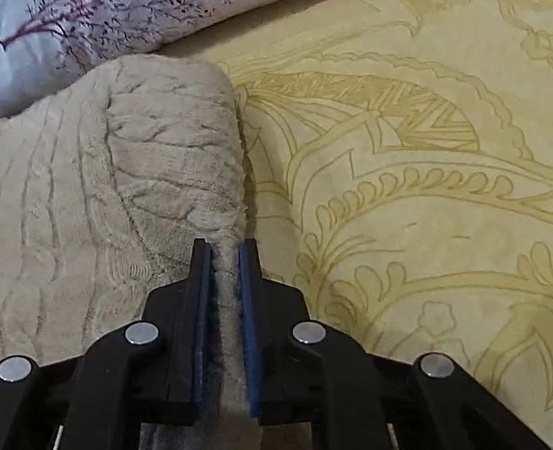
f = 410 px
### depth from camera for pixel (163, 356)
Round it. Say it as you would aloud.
eight centimetres

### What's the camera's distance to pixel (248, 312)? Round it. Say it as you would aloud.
ten centimetres

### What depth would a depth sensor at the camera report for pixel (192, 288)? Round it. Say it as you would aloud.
ten centimetres

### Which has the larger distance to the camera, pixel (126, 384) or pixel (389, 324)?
pixel (389, 324)

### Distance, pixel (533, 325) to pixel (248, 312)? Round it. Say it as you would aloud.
nine centimetres

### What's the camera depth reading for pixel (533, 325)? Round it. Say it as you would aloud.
eleven centimetres

